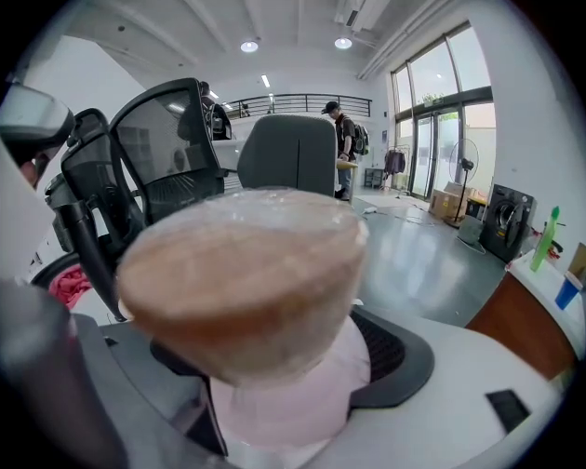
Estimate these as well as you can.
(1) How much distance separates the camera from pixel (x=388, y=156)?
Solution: 3190 mm
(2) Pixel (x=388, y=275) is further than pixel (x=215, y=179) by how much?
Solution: 323 mm
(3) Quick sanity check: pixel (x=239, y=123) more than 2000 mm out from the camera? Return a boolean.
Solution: true
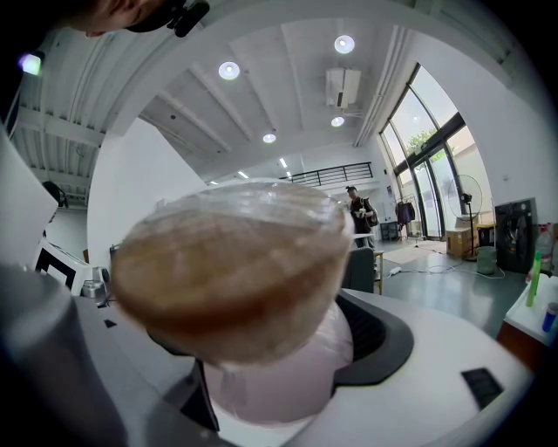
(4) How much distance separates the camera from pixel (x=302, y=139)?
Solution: 4544 mm
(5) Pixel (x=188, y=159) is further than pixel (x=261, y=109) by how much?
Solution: 1169 mm
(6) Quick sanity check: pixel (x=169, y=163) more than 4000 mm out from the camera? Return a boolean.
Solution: false
